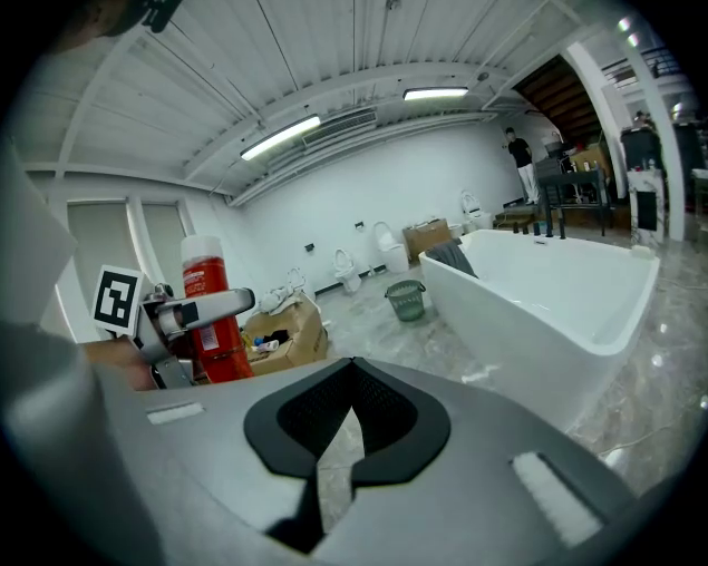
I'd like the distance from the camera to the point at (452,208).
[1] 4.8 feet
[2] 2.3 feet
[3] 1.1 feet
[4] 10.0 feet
[4]
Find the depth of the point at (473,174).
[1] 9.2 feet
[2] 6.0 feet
[1]
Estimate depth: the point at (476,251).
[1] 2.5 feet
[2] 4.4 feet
[2]
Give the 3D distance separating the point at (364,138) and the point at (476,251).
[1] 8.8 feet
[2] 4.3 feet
[1]
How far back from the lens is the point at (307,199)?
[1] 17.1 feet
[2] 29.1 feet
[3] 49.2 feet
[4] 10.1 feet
[4]
